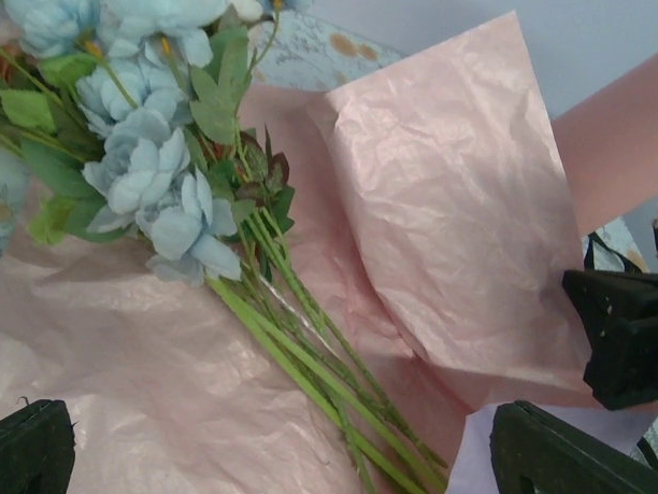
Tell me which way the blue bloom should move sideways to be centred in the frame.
right

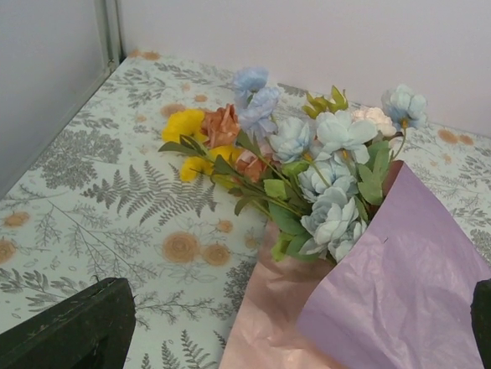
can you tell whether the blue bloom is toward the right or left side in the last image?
right

